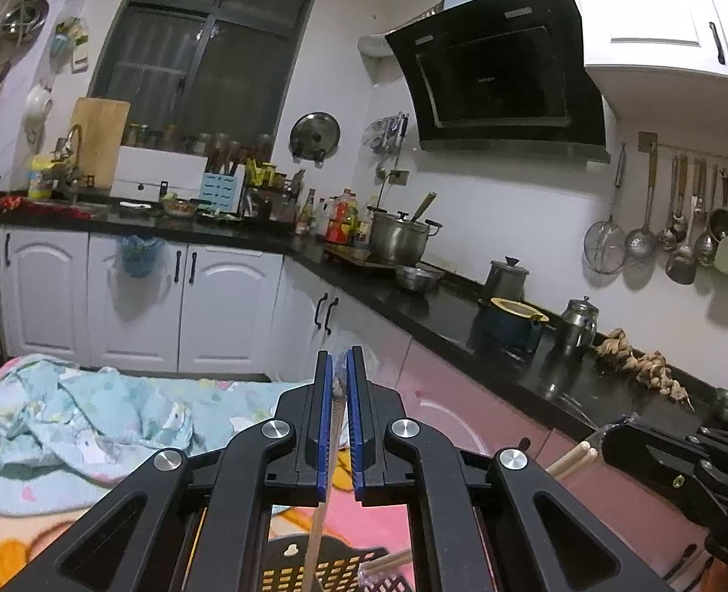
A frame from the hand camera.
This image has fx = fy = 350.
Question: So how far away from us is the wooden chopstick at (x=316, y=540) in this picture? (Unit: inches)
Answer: Looks like 4.7 inches.

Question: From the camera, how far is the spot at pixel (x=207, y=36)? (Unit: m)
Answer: About 1.415 metres.

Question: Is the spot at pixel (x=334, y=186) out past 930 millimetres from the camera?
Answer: Yes.

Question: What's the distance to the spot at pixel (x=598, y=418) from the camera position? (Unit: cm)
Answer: The spot at pixel (x=598, y=418) sits about 42.8 centimetres away.

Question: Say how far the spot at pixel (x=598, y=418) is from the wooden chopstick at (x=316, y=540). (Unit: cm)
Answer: approx 50.6 centimetres

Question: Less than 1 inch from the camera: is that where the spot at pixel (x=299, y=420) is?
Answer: No.

